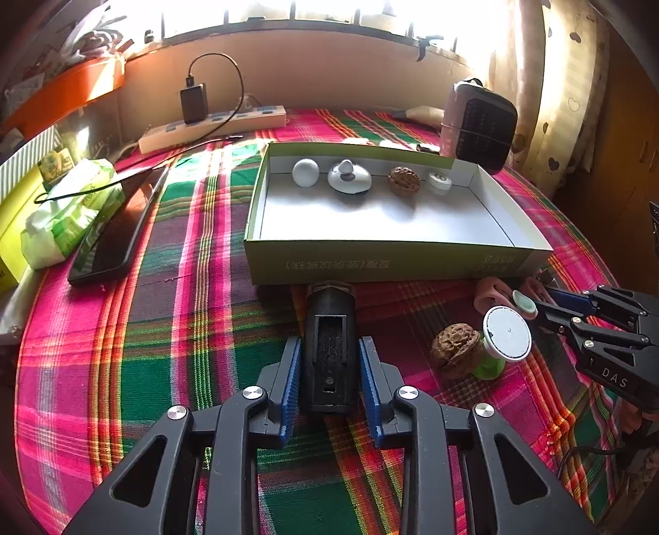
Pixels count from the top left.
From where this photo was taken, how far away is the white ball seen at <306, 172> (cm)? Round it. 21
How far back from the lens is the plaid tablecloth seen at <165, 329> (cm)? Round it. 13
The white round gadget seen at <349, 177>: less than 10 cm from camera? Answer yes or no. no
Range to the shallow box seen at <387, 264> (cm)? Round it. 14
What depth does the camera see the walnut seen at <404, 180> at (cm)? Round it. 21
Please verify whether the lens is less than 10 cm from the small white cap seen at <438, 180>. Answer yes or no. no
How far is the spot at pixel <505, 178> from me, looking through this camera (cm)? Round it. 33
Which is further off, the spot at pixel <383, 466> or the spot at pixel <439, 136>? spot at pixel <439, 136>
